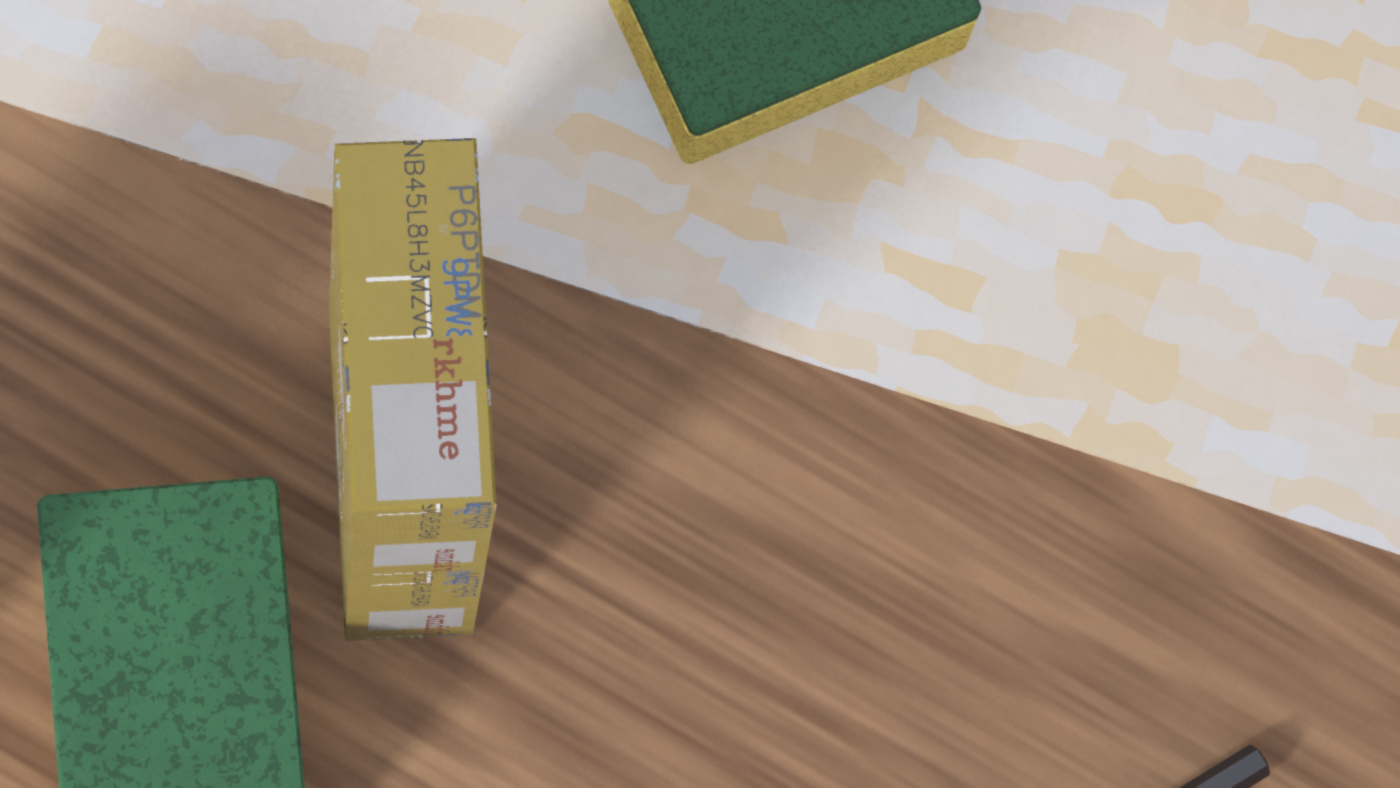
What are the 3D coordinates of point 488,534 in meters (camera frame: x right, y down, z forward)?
(-0.052, 0.034, 1.413)

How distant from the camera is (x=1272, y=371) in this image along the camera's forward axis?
1.582 m

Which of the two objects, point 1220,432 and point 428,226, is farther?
point 1220,432

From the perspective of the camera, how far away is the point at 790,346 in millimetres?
1574

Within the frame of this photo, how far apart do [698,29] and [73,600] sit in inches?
8.93

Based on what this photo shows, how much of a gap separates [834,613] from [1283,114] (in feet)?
0.618

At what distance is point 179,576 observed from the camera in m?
1.511

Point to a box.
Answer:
[410,387]

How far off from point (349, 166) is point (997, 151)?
0.848 feet

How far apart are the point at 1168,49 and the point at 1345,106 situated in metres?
0.051

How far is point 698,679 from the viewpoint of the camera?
5.100ft

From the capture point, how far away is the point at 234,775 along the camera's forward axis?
4.923ft

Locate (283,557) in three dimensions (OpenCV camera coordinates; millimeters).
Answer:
(-109, 43, 1514)

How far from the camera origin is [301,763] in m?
1.503

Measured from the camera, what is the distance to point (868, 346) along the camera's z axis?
1.575 m

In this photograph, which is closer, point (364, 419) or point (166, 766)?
point (364, 419)

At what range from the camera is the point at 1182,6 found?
1602 millimetres
